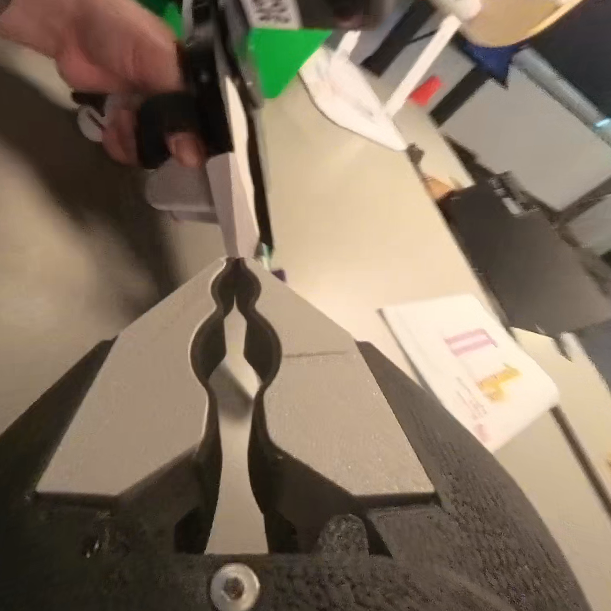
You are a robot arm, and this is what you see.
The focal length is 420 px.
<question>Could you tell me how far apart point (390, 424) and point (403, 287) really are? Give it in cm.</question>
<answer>32.9 centimeters</answer>
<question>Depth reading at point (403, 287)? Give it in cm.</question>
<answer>39.9 centimeters</answer>
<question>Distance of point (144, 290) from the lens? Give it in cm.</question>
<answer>21.6 centimeters</answer>
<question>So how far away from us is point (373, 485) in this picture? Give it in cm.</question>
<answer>6.9 centimeters</answer>
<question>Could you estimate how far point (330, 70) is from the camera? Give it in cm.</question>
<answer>60.7 centimeters</answer>
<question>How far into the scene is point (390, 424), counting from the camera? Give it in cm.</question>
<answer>8.0 centimeters</answer>
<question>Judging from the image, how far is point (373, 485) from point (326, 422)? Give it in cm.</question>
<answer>1.3 centimeters</answer>
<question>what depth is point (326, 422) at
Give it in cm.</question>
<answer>7.8 centimeters</answer>
